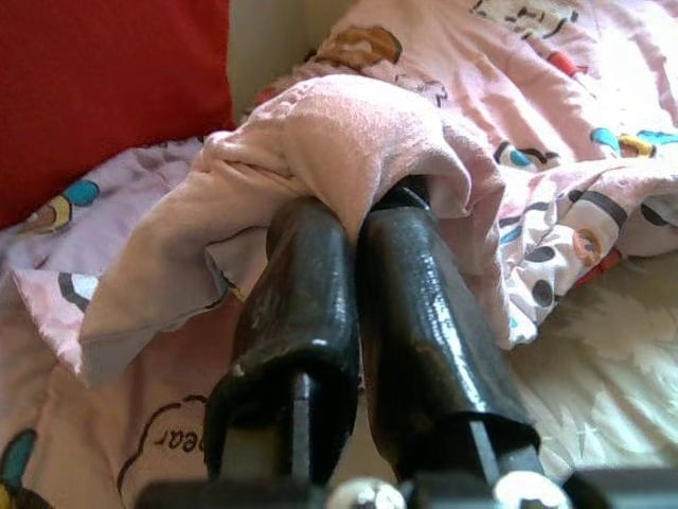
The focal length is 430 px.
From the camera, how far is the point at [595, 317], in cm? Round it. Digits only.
39

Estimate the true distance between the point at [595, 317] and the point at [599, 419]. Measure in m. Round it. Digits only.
0.10

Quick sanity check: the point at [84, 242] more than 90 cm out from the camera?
no

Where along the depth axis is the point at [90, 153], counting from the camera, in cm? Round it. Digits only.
51

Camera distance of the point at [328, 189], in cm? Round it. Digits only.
8

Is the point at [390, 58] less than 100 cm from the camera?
yes

